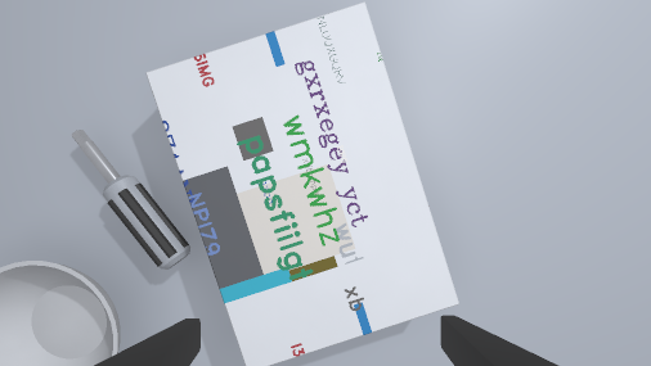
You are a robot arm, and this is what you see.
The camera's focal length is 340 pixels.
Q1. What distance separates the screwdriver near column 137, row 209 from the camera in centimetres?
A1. 21.9 cm

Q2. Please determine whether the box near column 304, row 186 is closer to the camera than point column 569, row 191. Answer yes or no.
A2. yes

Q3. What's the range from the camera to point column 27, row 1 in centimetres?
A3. 24.0 cm

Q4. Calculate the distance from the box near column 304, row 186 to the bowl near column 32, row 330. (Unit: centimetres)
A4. 22.6 cm

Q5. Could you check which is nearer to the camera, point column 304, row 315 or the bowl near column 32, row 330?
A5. point column 304, row 315

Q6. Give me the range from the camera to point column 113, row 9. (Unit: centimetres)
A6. 24.2 cm

